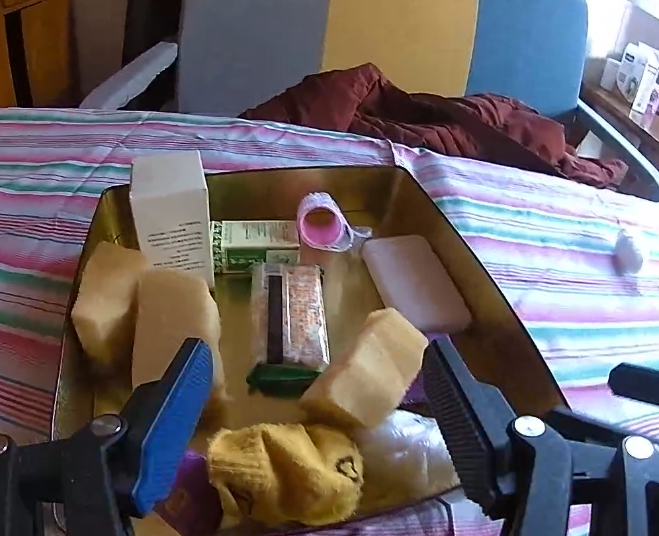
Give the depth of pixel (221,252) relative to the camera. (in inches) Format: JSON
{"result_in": 12.0}
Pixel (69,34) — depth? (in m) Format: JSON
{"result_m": 1.030}
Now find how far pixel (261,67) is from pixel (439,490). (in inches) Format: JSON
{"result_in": 39.1}
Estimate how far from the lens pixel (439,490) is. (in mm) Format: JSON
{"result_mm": 182}
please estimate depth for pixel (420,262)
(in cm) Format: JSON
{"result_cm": 32.7}
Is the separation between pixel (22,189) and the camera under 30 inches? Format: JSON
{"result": true}
